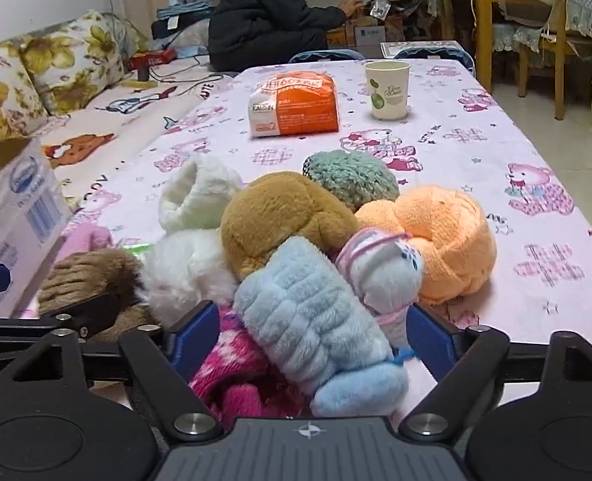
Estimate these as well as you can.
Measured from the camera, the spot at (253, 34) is 117.9 cm away.
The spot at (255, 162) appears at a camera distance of 34.1 cm.
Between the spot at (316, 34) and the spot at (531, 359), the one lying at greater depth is the spot at (316, 34).
